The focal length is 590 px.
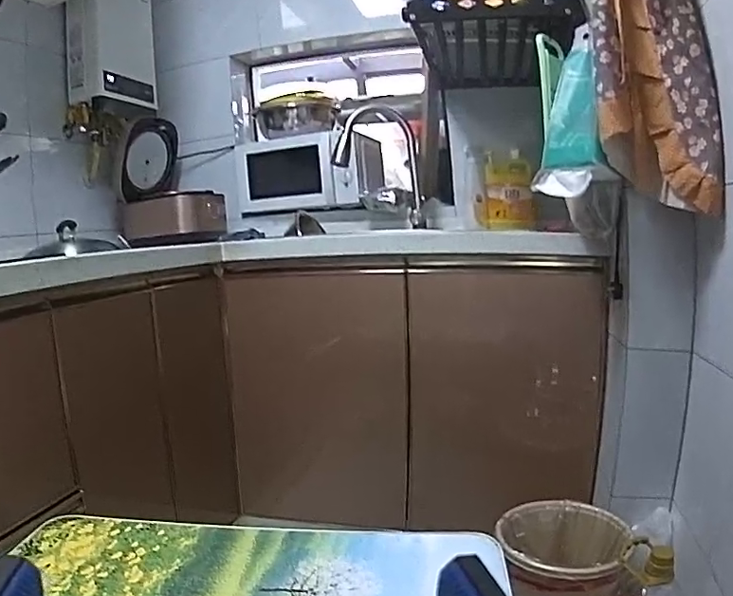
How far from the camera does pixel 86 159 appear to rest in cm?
169.5

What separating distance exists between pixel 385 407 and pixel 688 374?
69.3 cm

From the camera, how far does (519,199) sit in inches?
66.68

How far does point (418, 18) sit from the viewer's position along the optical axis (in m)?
1.214

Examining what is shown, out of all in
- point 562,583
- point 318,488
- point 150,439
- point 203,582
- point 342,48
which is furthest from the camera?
point 342,48

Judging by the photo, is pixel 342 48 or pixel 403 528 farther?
pixel 342 48

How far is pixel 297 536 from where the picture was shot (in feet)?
2.100

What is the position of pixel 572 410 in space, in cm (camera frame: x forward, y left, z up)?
(125.1, -47.4, -23.3)

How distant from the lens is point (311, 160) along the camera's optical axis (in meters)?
1.856

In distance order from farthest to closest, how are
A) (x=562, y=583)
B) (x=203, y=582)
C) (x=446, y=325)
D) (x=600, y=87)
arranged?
(x=446, y=325) → (x=600, y=87) → (x=562, y=583) → (x=203, y=582)

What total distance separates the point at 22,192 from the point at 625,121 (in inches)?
58.60

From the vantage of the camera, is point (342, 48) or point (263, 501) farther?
point (342, 48)

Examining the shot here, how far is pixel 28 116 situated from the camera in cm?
144.0

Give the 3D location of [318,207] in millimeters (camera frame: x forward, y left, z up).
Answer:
(1858, 148, 292)

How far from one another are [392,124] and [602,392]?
1.104 m

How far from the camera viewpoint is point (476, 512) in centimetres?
132.0

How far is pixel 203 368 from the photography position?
4.246 ft

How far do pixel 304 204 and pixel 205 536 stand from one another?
1.374 meters

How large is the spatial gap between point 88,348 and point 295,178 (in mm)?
1116

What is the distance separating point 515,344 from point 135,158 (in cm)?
129.6

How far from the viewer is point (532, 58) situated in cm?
146.2

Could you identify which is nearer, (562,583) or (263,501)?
(562,583)

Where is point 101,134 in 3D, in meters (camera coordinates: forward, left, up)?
(1.691, 0.815, 0.557)
